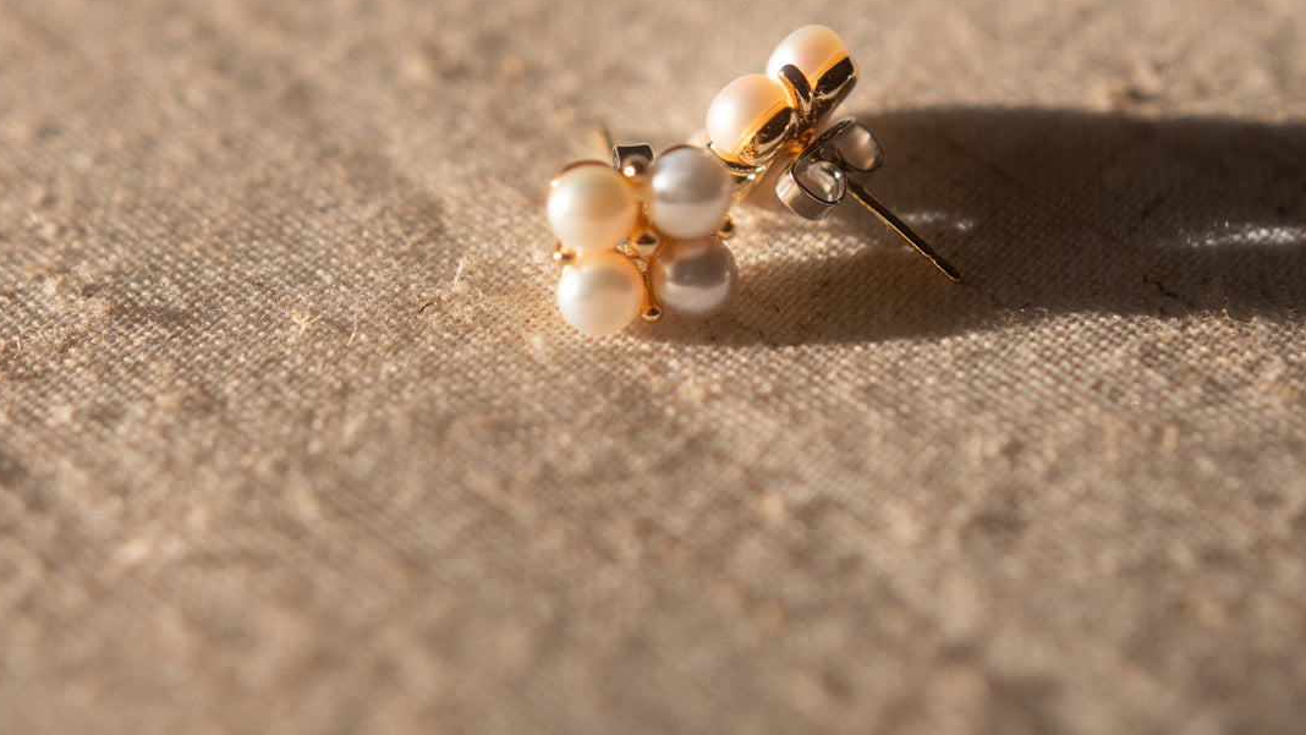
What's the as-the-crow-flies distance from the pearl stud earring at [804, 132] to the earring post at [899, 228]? Roughly 6 millimeters in a straight line.
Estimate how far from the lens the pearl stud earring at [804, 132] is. The depth is 74 millimeters.
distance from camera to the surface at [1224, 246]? Roughly 75 millimeters from the viewpoint.
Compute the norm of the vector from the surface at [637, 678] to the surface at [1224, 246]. Around 34 millimeters.
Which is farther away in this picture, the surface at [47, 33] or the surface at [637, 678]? The surface at [47, 33] is more distant.
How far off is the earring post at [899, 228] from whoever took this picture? The depth is 73 millimeters.
